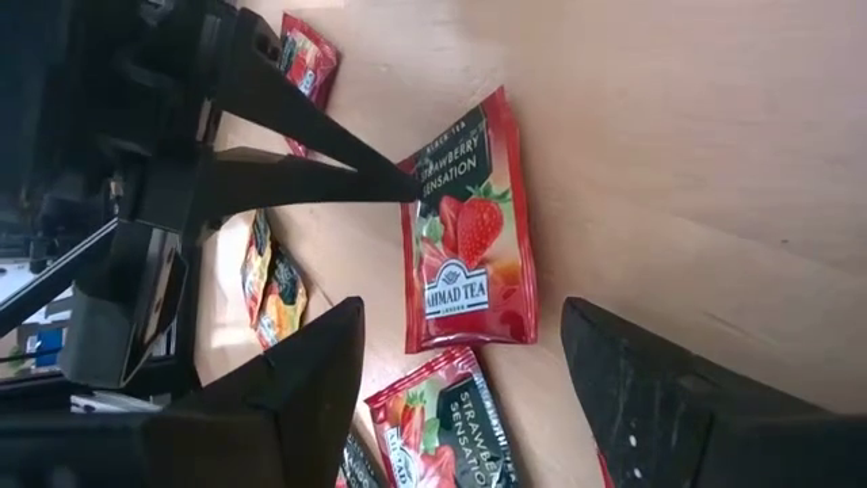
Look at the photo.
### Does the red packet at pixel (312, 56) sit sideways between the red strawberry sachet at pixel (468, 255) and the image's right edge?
no

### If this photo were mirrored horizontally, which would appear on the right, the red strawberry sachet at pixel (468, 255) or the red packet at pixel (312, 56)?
the red packet

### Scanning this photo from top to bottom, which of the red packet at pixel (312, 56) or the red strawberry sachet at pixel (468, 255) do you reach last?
the red strawberry sachet

